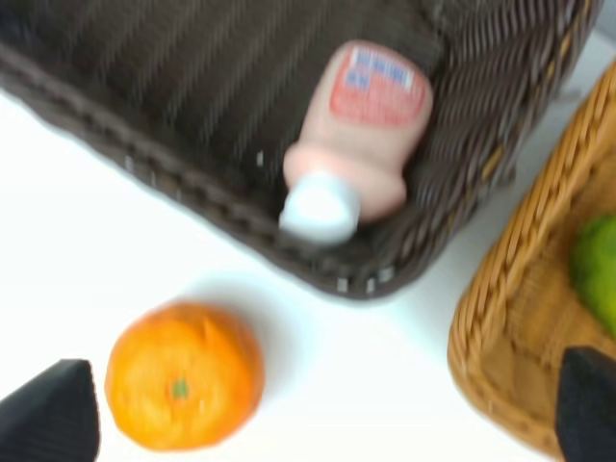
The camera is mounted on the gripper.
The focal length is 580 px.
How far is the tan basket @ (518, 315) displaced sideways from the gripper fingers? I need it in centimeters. 10.3 cm to the right
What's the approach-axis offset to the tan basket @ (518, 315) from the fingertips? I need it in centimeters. about 15.9 cm
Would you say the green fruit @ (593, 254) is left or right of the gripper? right
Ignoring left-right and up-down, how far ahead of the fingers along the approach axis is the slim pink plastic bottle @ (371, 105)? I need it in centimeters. about 17.0 cm
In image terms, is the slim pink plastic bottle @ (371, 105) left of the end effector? no
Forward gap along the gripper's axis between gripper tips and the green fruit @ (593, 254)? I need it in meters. about 0.145 m
